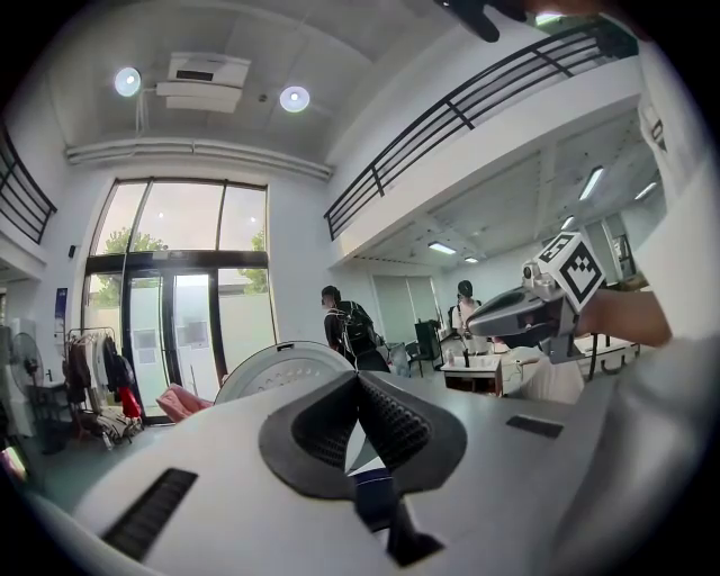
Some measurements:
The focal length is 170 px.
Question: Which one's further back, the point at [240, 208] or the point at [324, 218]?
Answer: The point at [324, 218], it's more distant.

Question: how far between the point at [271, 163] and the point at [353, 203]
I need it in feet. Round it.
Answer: Around 7 feet, point to point.

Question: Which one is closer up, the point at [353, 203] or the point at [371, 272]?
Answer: The point at [353, 203].

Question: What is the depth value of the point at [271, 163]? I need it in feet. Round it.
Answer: Somewhere near 10 feet.

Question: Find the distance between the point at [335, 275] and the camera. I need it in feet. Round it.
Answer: The point at [335, 275] sits about 12 feet away.

